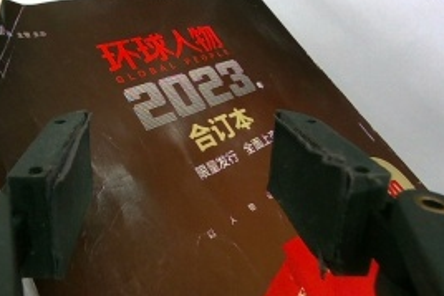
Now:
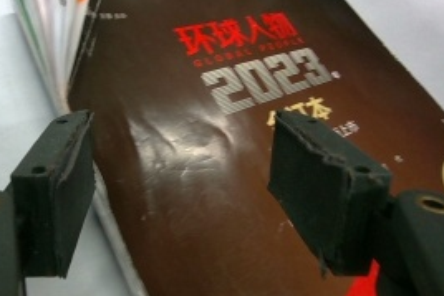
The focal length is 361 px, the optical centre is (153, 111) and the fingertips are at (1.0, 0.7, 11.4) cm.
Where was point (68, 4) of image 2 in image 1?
out of view
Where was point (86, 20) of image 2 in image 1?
out of view
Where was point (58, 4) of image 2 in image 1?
out of view
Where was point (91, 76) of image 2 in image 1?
[4, 98]
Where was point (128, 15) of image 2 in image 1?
[47, 33]
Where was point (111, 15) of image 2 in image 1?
[30, 34]
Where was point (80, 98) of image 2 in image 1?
out of view
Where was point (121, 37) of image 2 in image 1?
[39, 56]
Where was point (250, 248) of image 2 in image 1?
[167, 264]
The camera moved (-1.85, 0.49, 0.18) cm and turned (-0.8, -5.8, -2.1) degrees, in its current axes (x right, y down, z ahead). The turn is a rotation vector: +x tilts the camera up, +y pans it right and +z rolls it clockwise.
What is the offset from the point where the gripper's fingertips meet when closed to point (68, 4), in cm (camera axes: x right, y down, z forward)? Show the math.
In image 1: out of view, so can't triangulate
Depth ≈ 13.4 cm
Right of the camera = (x - centre x) · depth / focal length = (68 - 153) · 13.4 / 361 = -3.2 cm
Down from the camera = (y - centre y) · depth / focal length = (4 - 111) · 13.4 / 361 = -4.0 cm
Offset = (right, down, depth) - fingertips = (-3.2, -4.0, 13.4) - (1.0, 0.7, 11.4) = (-4.2, -4.7, 2.0) cm
Is that point where the fingertips would close? no
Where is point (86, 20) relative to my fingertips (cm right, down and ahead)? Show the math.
In image 1: out of view, so can't triangulate
Depth ≈ 15.2 cm
Right of the camera = (x - centre x) · depth / focal length = (86 - 153) · 15.2 / 361 = -2.8 cm
Down from the camera = (y - centre y) · depth / focal length = (20 - 111) · 15.2 / 361 = -3.8 cm
Offset = (right, down, depth) - fingertips = (-2.8, -3.8, 15.2) - (1.0, 0.7, 11.4) = (-3.8, -4.5, 3.8) cm
Is that point where the fingertips would close? no
